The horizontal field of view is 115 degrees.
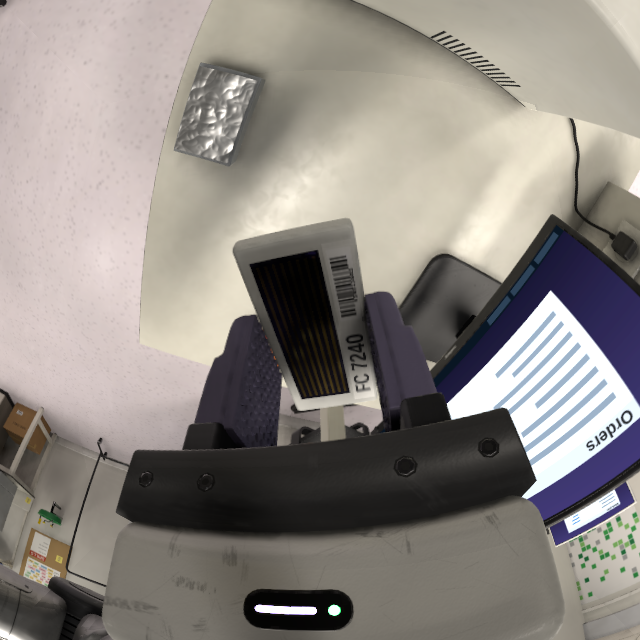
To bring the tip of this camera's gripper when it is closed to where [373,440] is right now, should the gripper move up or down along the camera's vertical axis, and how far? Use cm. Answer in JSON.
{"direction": "down", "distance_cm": 1.7}

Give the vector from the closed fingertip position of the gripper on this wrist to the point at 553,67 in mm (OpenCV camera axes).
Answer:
(218, -243, 40)

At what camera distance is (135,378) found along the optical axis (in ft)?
6.77

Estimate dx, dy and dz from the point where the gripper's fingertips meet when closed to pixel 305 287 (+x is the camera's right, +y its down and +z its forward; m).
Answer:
(-0.005, -0.020, -0.019)

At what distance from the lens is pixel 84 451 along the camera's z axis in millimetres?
2900

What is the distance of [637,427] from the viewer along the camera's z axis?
181 mm

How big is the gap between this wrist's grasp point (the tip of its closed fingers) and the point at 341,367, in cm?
1.8

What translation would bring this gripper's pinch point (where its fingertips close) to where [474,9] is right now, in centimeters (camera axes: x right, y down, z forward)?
(13.5, -27.8, 2.6)

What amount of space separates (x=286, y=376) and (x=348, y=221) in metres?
0.07

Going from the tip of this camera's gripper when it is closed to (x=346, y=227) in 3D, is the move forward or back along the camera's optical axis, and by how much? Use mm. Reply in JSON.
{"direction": "back", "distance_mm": 32}

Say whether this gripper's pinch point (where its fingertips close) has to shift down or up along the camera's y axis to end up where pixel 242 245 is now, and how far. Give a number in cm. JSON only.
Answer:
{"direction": "up", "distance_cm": 3.3}

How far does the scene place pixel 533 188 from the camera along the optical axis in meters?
0.42

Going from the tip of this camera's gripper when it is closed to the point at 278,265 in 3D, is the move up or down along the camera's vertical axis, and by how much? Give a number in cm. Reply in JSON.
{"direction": "up", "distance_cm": 2.7}

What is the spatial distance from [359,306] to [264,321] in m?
0.04

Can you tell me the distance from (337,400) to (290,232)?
8.8 centimetres

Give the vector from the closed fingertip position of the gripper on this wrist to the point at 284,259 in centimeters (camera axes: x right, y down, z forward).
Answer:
(-1.2, -2.8, -2.6)

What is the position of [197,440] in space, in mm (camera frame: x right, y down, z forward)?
(-33, 32, 77)

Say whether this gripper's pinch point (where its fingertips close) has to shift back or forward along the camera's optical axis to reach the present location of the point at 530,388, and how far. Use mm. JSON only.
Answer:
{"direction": "forward", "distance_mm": 193}

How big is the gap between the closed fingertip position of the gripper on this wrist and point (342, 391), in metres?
0.03

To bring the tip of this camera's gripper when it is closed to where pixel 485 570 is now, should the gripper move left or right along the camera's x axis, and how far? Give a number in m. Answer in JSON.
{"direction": "right", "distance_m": 0.028}
